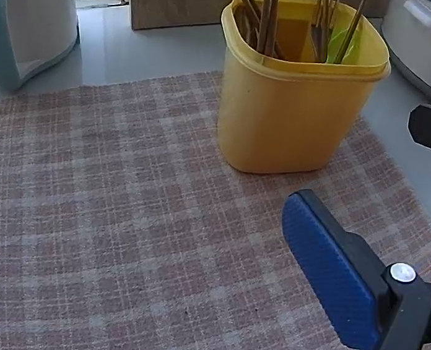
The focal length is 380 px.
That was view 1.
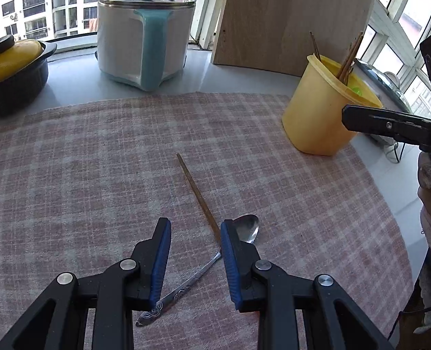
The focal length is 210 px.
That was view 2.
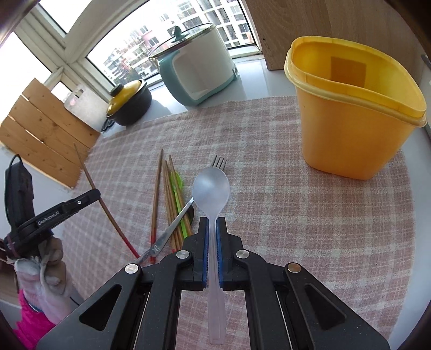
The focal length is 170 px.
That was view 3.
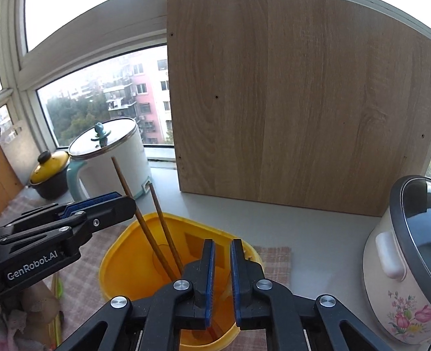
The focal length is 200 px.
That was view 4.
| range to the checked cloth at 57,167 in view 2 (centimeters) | 20.0 |
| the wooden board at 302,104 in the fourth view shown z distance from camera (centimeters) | 29.8 |
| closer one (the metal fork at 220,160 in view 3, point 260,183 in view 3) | point 260,183 in view 3 |
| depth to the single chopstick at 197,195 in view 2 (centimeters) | 23.3 |
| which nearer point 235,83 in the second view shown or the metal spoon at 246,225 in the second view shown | metal spoon at 246,225 in the second view shown |
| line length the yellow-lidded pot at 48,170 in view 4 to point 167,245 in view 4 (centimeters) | 46.9 |
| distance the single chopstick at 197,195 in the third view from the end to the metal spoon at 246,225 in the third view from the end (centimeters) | 6.4 |
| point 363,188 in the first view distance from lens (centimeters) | 39.0 |
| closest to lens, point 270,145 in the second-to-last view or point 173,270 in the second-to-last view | point 173,270 in the second-to-last view |
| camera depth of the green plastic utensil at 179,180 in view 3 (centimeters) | 26.6 |
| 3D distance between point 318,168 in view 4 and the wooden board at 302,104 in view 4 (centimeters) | 12.3 |
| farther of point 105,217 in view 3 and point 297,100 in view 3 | point 105,217 in view 3 |
